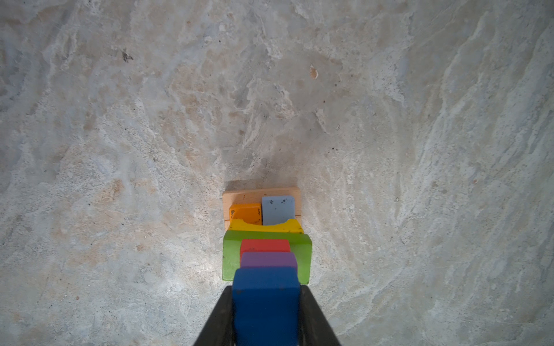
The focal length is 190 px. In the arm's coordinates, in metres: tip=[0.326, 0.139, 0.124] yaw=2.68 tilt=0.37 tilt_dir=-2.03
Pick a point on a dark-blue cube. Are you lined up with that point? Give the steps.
Dark-blue cube: at (265, 299)
Going straight down, the gripper lands at: (265, 296)
Gap right in the picture ≈ 0.000 m
Gap up in the picture ≈ 0.004 m
Picture right, in the arm's axes = (cos(yaw), sin(yaw)) = (cos(2.68), sin(2.68)) = (-0.895, 0.445)
Picture up, in the arm's axes = (-sin(yaw), cos(yaw)) = (-0.445, -0.895)
Move = gap right × picture right + gap up × picture up = 0.000 × (-0.895, 0.445) + 0.004 × (-0.445, -0.895) = (-0.002, -0.004) m
Goal = tip + move = (0.326, 0.139) + (-0.002, -0.004) = (0.324, 0.135) m
Distance to move = √((-0.002)² + (-0.004)²) = 0.004 m
Lined up (within 0.02 m)? 0.004 < 0.02, so yes
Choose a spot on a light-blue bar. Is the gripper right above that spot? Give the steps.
Light-blue bar: at (277, 209)
Going straight down, the gripper lands at: (265, 296)
Gap right in the picture ≈ 0.011 m
Gap up in the picture ≈ 0.022 m
Picture right, in the arm's axes = (cos(yaw), sin(yaw)) = (cos(2.68), sin(2.68)) = (-0.895, 0.445)
Picture up, in the arm's axes = (-sin(yaw), cos(yaw)) = (-0.445, -0.895)
Move = gap right × picture right + gap up × picture up = 0.011 × (-0.895, 0.445) + 0.022 × (-0.445, -0.895) = (-0.020, -0.015) m
Goal = tip + move = (0.326, 0.139) + (-0.020, -0.015) = (0.306, 0.124) m
Distance to move = √((-0.020)² + (-0.015)²) = 0.025 m
Lined up (within 0.02 m)? 0.025 ≥ 0.02, so no
